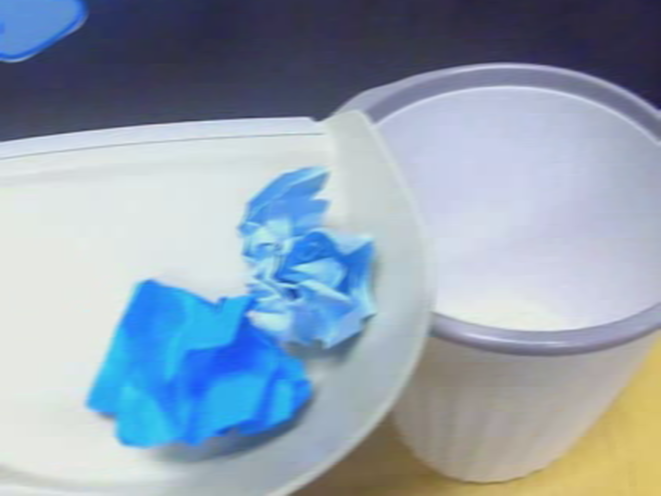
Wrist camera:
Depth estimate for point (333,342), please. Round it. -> 15 cm
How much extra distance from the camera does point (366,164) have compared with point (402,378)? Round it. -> 5 cm
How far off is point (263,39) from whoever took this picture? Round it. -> 49 cm
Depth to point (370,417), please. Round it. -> 12 cm
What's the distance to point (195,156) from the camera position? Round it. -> 17 cm
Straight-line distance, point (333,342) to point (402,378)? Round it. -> 3 cm
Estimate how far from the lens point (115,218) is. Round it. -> 16 cm
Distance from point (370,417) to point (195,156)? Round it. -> 12 cm
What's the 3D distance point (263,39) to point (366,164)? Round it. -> 39 cm
